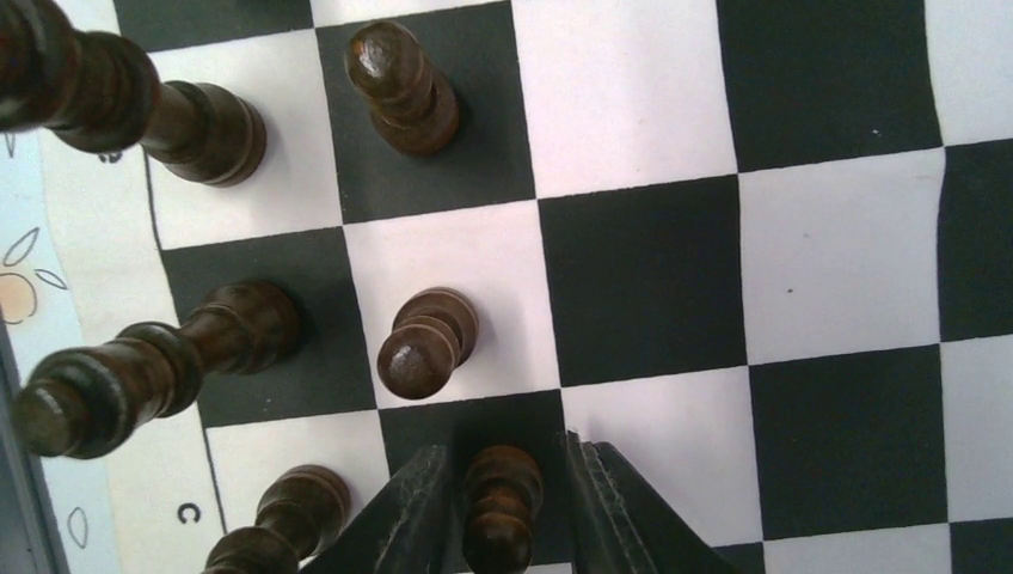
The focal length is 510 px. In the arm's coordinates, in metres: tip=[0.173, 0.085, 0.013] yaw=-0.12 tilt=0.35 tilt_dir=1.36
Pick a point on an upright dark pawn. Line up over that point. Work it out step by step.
Upright dark pawn: pixel (503, 501)
Spot straight below the gripper: (519, 474)
Offset right in the image ≈ -0.003 m
Offset up in the image ≈ -0.001 m
Image right, in the arm's axes = (cos(yaw), sin(yaw)) = (cos(-0.12), sin(-0.12)) = (0.993, -0.120)
Image up, in the arm's axes = (-sin(yaw), cos(yaw)) = (0.120, 0.993)
Move = offset right * image right + offset up * image up = -0.003 * (0.993, -0.120) + (-0.001) * (0.120, 0.993) = (-0.003, -0.001) m
Goal = tip + move = (0.173, 0.085) + (-0.003, -0.001) = (0.170, 0.084) m
Length of the move = sqrt((-0.003)^2 + (-0.001)^2) = 0.003 m
Lined up before the move (within 0.02 m)? 0.003 < 0.02, so yes
